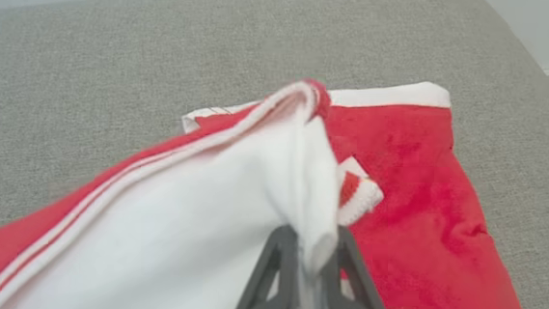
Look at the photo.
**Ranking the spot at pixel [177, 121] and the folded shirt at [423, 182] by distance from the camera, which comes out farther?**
The spot at pixel [177, 121]

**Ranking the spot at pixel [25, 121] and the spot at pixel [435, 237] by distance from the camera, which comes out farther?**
The spot at pixel [25, 121]

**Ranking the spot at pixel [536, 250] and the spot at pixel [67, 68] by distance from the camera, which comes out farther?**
The spot at pixel [67, 68]

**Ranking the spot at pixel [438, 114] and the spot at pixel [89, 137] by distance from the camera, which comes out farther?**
The spot at pixel [89, 137]

